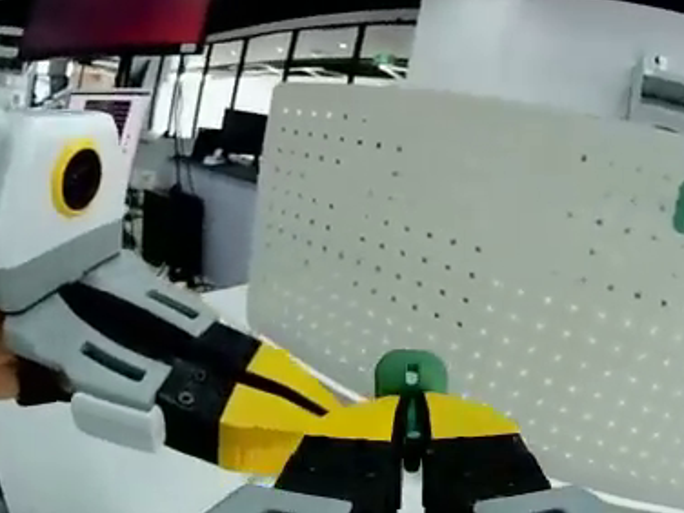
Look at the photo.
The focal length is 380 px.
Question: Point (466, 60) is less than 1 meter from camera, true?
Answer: No

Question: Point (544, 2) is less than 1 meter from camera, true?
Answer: No

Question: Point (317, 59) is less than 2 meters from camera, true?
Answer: No

